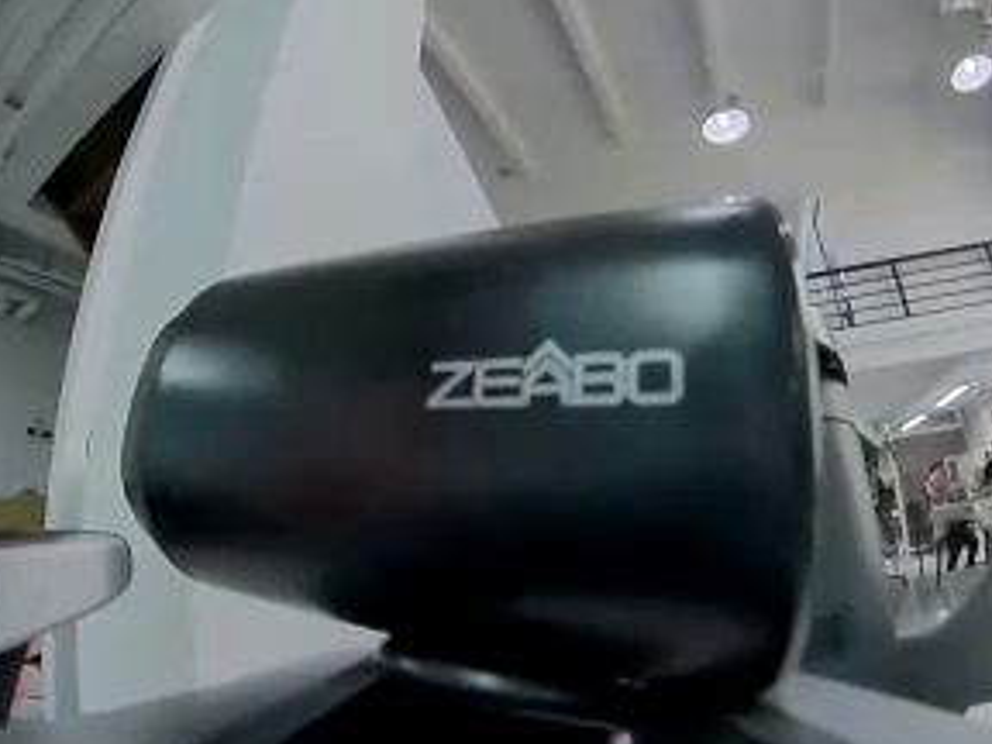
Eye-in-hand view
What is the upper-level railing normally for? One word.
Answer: Safety
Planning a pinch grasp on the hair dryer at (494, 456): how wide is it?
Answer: 0.078 m
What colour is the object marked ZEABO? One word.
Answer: Black
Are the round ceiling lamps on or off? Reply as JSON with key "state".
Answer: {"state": "on"}
